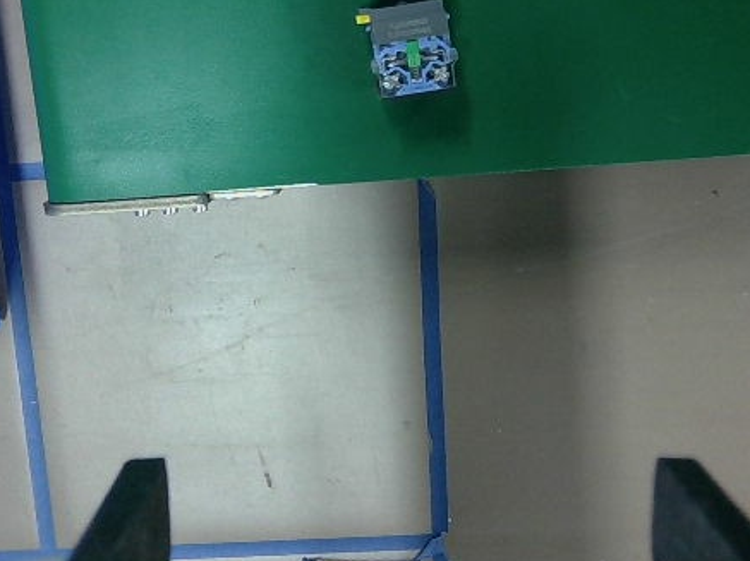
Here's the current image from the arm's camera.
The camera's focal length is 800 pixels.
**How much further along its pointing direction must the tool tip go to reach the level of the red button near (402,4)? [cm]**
~21.2 centimetres

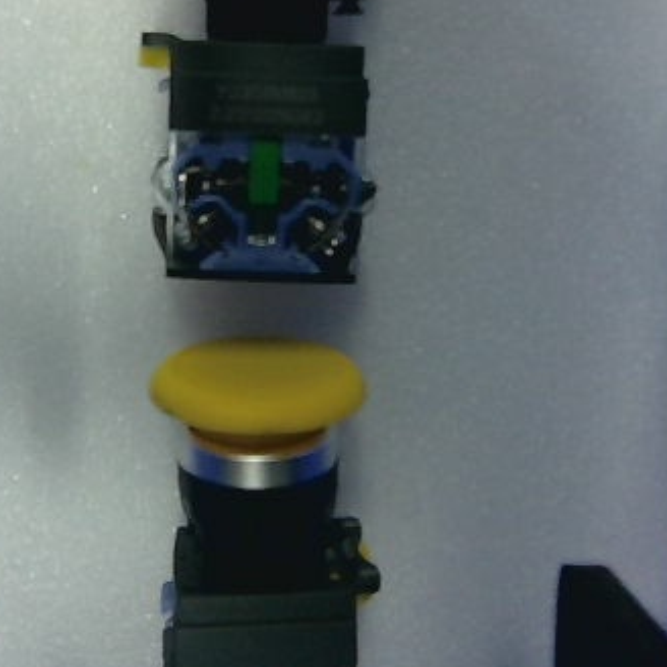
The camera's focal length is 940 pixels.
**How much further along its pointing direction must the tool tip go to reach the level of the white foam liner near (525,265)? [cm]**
~3.3 centimetres

